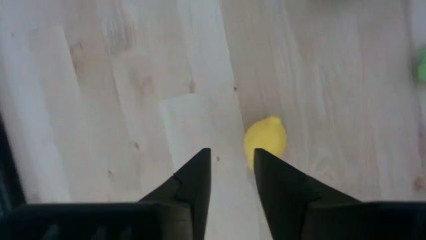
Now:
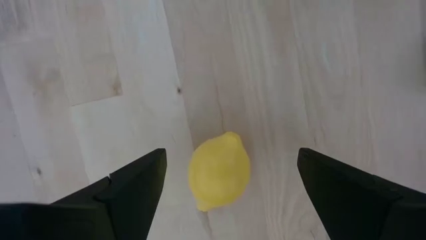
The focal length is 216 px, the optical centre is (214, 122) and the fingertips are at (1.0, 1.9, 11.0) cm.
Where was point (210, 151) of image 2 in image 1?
[259, 128]
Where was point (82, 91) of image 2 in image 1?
[167, 90]
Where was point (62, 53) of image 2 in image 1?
[154, 65]
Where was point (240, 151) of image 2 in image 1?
[280, 128]
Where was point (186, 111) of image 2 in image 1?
[239, 102]
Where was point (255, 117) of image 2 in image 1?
[287, 106]
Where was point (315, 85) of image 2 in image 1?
[330, 84]
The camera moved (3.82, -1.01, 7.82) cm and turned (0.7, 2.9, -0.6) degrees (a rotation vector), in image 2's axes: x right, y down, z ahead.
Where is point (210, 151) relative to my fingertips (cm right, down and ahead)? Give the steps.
In image 1: (259, 128)
Lens distortion: small
With the camera's turn undone = (259, 128) rotated by (-0.7, -2.9, 0.6) degrees = (248, 131)
Disparity in x = 248 - 210 = 38 px
Pixels from centre = 248 - 214 = 34 px
Depth = (focal length × move right - pixels from centre × move ahead) / disparity = (216 × 3.82 - 34 × 7.82) / 38 = (825.12 - 265.88) / 38 = 559.24 / 38 = 14.7 cm
Right of the camera = (x - centre x) × depth / focal length = (210 - 214) × 14.7 / 216 = -0.3 cm
Down from the camera = (y - centre y) × depth / focal length = (151 - 122) × 14.7 / 216 = 2.0 cm
From the fingertips = (right, down, depth) - fingertips = (-0.3, 2.0, 14.7) - (1.0, 1.9, 11.0) = (-1.3, 0.1, 3.7) cm
Between the fingers? no
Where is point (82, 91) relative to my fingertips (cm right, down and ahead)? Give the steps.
In image 1: (167, 90)
Lens distortion: small
With the camera's turn undone = (167, 90) rotated by (-0.7, -2.9, 0.6) degrees = (156, 92)
Disparity in x = 156 - 82 = 74 px
Pixels from centre = 156 - 214 = -58 px
Depth = (focal length × move right - pixels from centre × move ahead) / disparity = (216 × 3.82 - (-58) × 7.82) / 74 = (825.12 - (-453.56)) / 74 = 1278.68 / 74 = 17.3 cm
Right of the camera = (x - centre x) × depth / focal length = (82 - 214) × 17.3 / 216 = -10.6 cm
Down from the camera = (y - centre y) × depth / focal length = (91 - 122) × 17.3 / 216 = -2.5 cm
From the fingertips = (right, down, depth) - fingertips = (-10.6, -2.5, 17.3) - (1.0, 1.9, 11.0) = (-11.6, -4.4, 6.3) cm
Between the fingers? no
